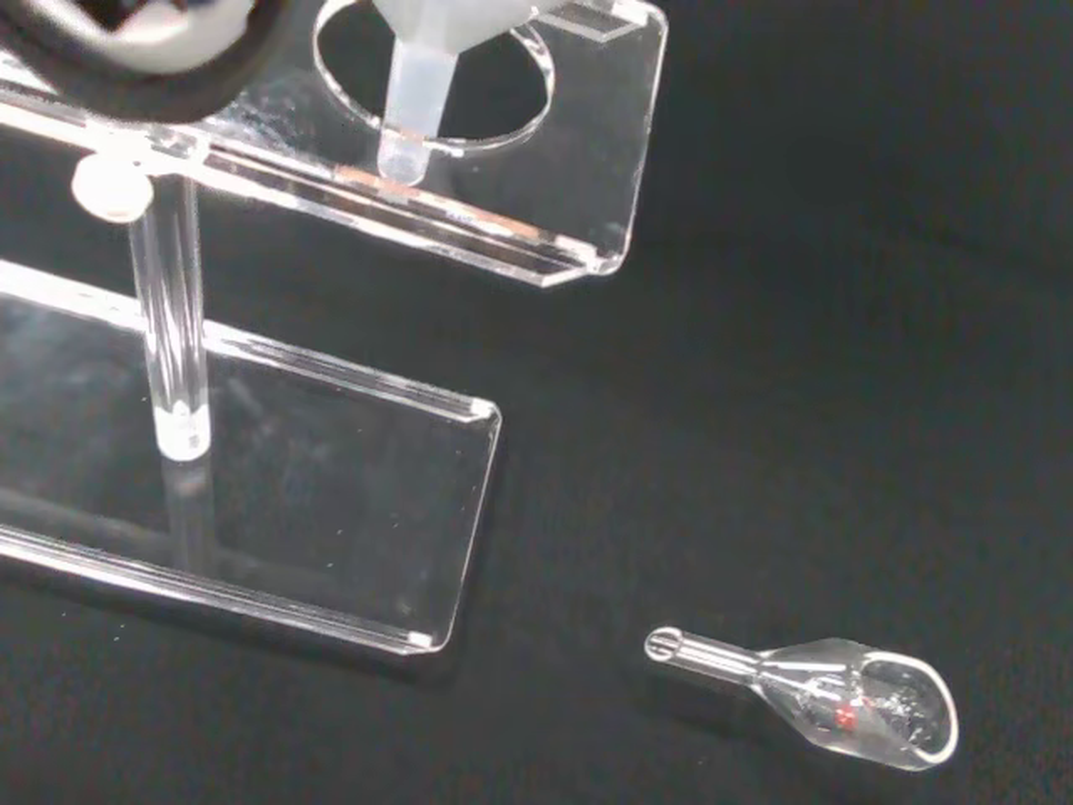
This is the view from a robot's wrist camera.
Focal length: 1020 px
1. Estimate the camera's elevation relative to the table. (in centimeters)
~31.7 centimetres.
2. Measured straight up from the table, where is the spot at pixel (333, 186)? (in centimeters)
~18.2 centimetres.
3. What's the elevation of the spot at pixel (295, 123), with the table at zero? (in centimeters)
~18.4 centimetres.
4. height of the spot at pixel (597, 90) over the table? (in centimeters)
~18.6 centimetres.
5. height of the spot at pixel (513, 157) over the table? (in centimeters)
~18.5 centimetres.
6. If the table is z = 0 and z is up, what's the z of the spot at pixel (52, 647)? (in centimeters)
~0.0 centimetres.
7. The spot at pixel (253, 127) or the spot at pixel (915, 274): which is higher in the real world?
The spot at pixel (253, 127).
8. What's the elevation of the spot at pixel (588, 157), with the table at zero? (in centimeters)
~18.6 centimetres.
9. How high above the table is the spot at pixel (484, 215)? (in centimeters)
~18.4 centimetres.
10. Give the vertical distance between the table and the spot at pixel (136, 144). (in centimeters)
~17.4 centimetres.
